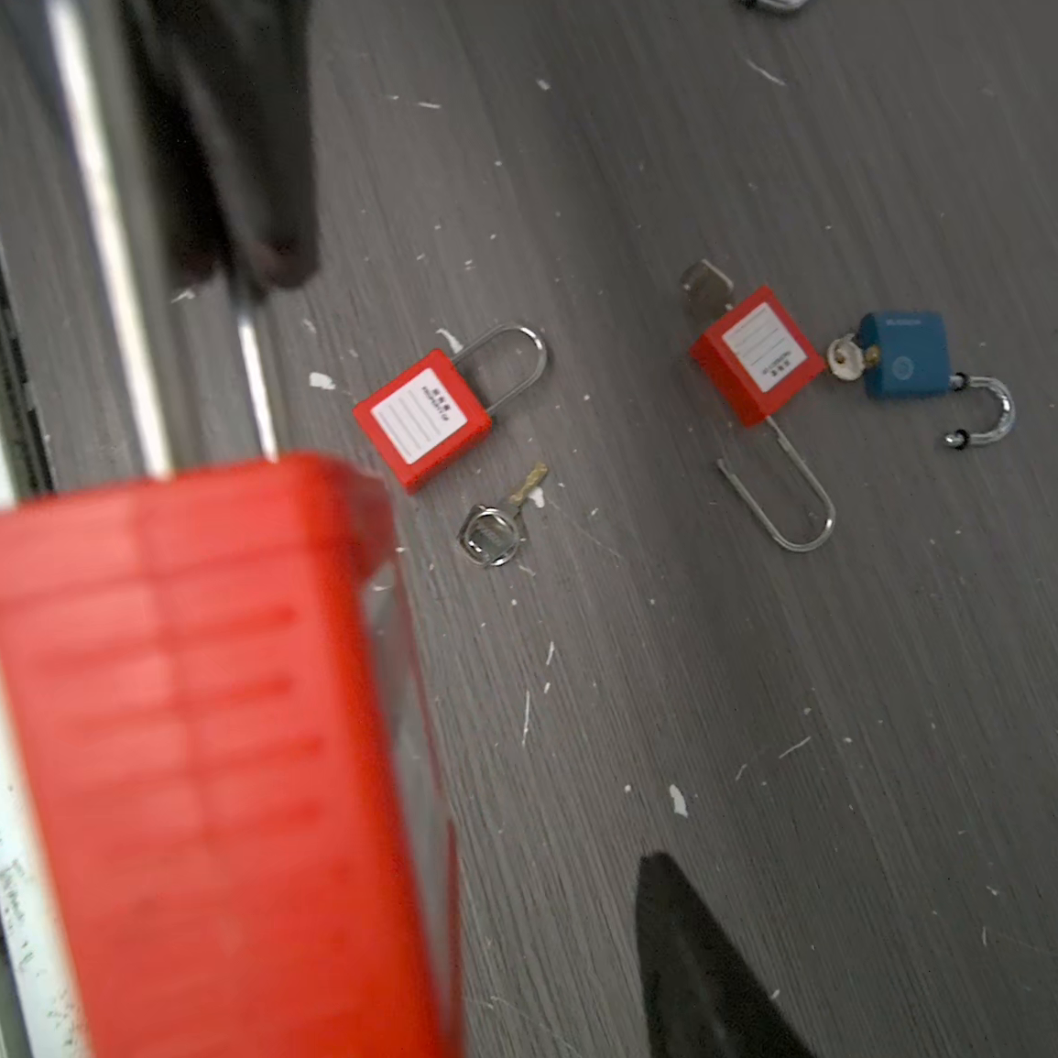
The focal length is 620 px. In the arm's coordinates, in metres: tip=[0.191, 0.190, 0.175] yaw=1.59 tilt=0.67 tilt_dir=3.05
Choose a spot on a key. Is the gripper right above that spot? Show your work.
Key: pixel (496, 529)
Going straight down, the gripper lands at: (471, 740)
Error right in the image ≈ 0.010 m
Error up in the image ≈ 0.083 m
Image right, in the arm's axes = (cos(yaw), sin(yaw)) = (cos(1.59), sin(1.59)) = (-0.019, 1.000)
Image up, in the arm's axes = (-sin(yaw), cos(yaw)) = (-1.000, -0.019)
Move = error right * image right + error up * image up = 0.010 * (-0.019, 1.000) + 0.083 * (-1.000, -0.019) = (-0.083, 0.008) m
New position = tip + move = (0.191, 0.190) + (-0.083, 0.008) = (0.108, 0.198) m
Length of the move = sqrt((-0.083)^2 + 0.008^2) = 0.083 m
Lined up (within 0.02 m)? 0.083 >= 0.02, so no
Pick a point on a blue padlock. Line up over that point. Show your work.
Blue padlock: pixel (906, 353)
Going straight down, the gripper lands at: (471, 740)
Error right in the image ≈ 0.200 m
Error up in the image ≈ 0.161 m
Image right, in the arm's axes = (cos(yaw), sin(yaw)) = (cos(1.59), sin(1.59)) = (-0.019, 1.000)
Image up, in the arm's axes = (-sin(yaw), cos(yaw)) = (-1.000, -0.019)
Move = error right * image right + error up * image up = 0.200 * (-0.019, 1.000) + 0.161 * (-1.000, -0.019) = (-0.165, 0.197) m
New position = tip + move = (0.191, 0.190) + (-0.165, 0.197) = (0.026, 0.387) m
Length of the move = sqrt((-0.165)^2 + 0.197^2) = 0.257 m
Lined up to begin with (within 0.02 m)? 0.257 >= 0.02, so no
